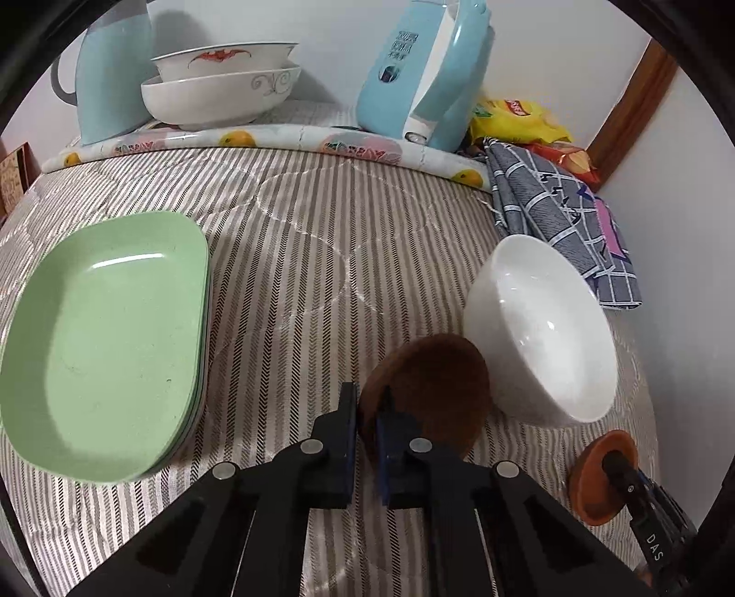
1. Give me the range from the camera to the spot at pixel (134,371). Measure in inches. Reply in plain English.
From the lens, the spot at pixel (134,371) is about 4.1in away.
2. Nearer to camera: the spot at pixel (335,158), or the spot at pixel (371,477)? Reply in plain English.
Out of the spot at pixel (335,158) and the spot at pixel (371,477), closest to the camera is the spot at pixel (371,477).
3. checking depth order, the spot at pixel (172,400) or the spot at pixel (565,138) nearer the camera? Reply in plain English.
The nearer to the camera, of the spot at pixel (172,400) and the spot at pixel (565,138), is the spot at pixel (172,400).
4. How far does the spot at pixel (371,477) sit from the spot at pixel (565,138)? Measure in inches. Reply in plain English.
As the crow flies, the spot at pixel (565,138) to the spot at pixel (371,477) is 18.8in.
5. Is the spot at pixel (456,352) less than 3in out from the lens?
Nope
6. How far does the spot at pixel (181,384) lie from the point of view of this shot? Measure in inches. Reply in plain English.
The spot at pixel (181,384) lies at roughly 4.2in from the camera.
